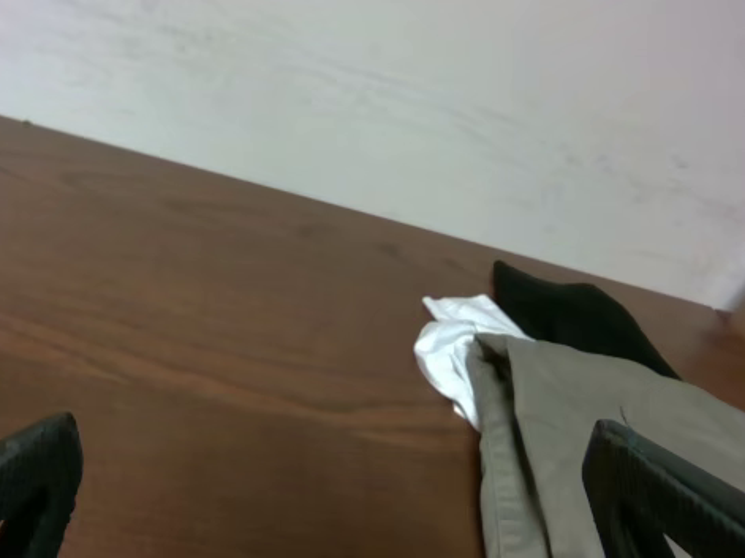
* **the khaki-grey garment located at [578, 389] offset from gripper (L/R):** 157 millimeters to the right
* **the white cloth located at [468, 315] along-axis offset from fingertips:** 337 millimeters
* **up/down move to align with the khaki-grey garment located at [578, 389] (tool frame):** 135 millimeters down
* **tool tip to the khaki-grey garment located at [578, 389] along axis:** 196 millimeters
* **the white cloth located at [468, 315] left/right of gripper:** right
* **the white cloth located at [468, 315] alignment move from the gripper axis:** 122 millimeters to the right; 159 millimeters down
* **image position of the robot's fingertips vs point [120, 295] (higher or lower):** lower
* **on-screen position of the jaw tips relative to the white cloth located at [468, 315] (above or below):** below
